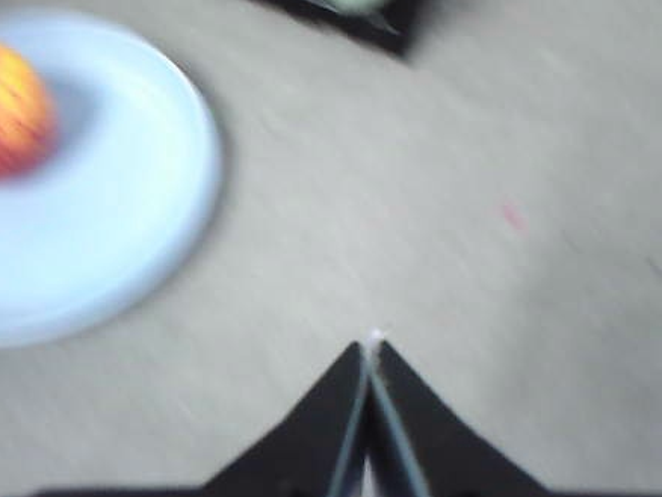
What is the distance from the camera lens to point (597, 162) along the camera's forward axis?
1.381 ft

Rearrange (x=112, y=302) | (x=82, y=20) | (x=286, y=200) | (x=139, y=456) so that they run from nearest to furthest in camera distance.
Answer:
(x=139, y=456) → (x=112, y=302) → (x=286, y=200) → (x=82, y=20)

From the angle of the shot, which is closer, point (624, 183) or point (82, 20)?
point (624, 183)

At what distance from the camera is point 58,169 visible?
40.4 cm

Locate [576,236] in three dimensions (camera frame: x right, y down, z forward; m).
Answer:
(0.147, -0.007, 0.401)

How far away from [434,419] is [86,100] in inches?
15.05

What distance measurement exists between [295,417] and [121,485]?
0.277 metres

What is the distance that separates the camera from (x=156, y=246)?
0.387 metres

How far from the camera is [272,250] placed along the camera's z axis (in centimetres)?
39.2

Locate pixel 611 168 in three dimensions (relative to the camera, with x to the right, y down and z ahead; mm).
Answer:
(177, -51, 420)

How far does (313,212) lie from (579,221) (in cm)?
16.1

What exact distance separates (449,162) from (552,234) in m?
0.076

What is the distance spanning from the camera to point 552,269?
1.291 ft

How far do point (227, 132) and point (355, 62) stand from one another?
0.097 m

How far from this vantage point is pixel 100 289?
37.3cm

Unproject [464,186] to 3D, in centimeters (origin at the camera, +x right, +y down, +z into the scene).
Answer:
(8.2, -3.8, 41.2)

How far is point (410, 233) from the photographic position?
1.308 feet

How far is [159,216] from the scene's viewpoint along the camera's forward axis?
393 mm

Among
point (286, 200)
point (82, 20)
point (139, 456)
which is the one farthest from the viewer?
point (82, 20)

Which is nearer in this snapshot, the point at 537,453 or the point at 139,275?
the point at 537,453

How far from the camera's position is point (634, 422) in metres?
0.362

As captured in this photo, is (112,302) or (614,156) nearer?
(112,302)

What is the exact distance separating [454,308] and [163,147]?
0.196 meters
